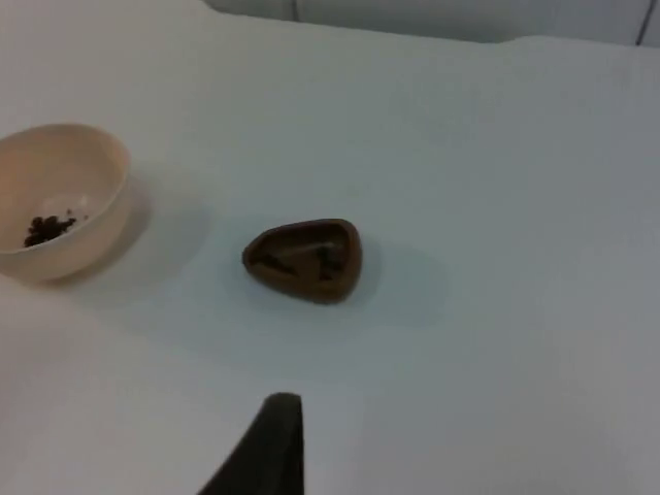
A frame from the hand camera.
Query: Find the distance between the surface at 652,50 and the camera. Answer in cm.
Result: 68 centimetres
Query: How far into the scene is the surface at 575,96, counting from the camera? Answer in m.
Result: 0.63 metres
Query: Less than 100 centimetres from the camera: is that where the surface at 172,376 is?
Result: yes
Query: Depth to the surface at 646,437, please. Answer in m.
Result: 0.40 metres
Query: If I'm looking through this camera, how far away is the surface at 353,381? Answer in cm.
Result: 44 centimetres
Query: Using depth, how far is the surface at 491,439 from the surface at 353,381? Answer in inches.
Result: 4 inches
